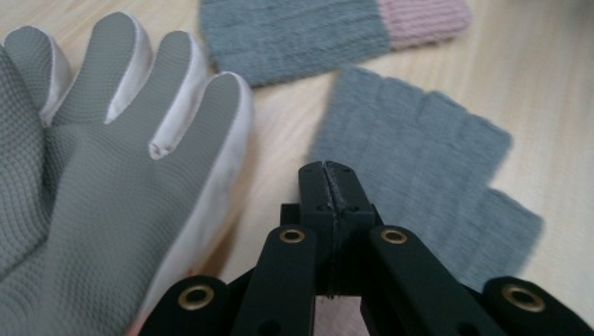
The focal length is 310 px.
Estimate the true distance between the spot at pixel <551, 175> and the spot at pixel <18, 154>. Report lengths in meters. 0.227 meters
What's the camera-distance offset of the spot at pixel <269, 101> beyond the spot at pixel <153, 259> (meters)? 0.062 meters
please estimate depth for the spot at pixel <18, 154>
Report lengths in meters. 0.098 meters
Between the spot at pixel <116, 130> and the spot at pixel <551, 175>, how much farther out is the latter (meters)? 0.032 meters
